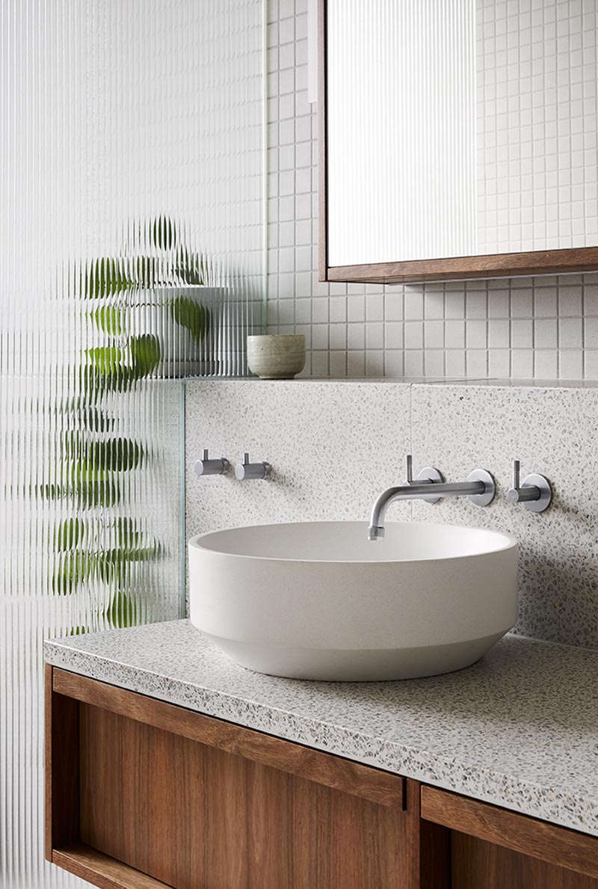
1. need width of the ceramic plant pot located at column 276, row 356
I'd put it at 0.09 meters.
2. The green plant located at column 102, row 412 vs the white vessel sink located at column 352, row 597: which is larger in real life?
The green plant.
3. Say which is nearer to the lens: the ceramic plant pot located at column 276, row 356 or the white vessel sink located at column 352, row 597.
Looks like the white vessel sink.
4. depth of the green plant located at column 102, row 412
The green plant located at column 102, row 412 sits about 2.49 meters away.
